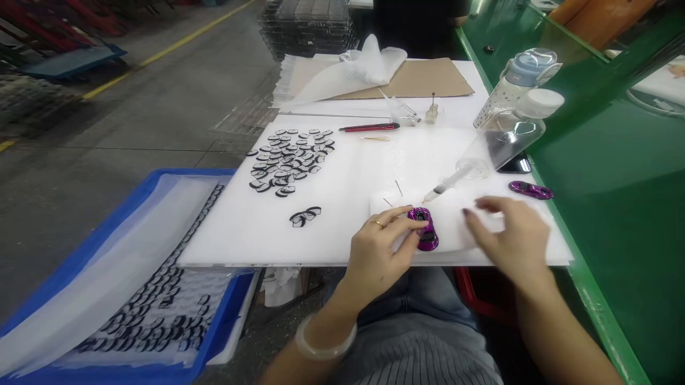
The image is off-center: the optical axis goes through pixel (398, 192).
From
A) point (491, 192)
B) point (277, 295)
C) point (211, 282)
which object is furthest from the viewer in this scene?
point (277, 295)

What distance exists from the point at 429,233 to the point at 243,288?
49.3cm

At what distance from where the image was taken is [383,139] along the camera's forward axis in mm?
380

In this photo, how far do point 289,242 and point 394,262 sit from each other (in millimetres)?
184

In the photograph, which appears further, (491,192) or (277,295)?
(277,295)

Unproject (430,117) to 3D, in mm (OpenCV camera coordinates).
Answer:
(76, -235, 403)

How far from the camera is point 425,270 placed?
423mm

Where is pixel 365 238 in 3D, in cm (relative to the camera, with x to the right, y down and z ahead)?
(-3.4, 6.4, 18.0)

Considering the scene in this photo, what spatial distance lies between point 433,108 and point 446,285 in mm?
545

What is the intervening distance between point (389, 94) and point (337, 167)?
1.237 ft

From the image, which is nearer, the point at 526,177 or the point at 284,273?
the point at 526,177

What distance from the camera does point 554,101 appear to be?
0.18 metres

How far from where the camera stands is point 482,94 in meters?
0.53

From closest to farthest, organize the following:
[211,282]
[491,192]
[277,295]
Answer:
[491,192] → [211,282] → [277,295]

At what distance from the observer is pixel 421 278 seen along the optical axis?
402 mm

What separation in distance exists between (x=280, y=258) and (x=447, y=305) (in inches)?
13.77

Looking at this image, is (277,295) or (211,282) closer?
(211,282)

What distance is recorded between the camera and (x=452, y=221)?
0.847 ft

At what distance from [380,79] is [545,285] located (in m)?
0.69

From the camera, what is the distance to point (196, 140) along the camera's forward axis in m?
1.44

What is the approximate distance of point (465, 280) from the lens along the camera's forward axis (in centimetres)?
77.7

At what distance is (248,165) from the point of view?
1.076 feet

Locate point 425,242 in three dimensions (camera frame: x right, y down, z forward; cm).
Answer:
(3.6, 8.7, 22.1)
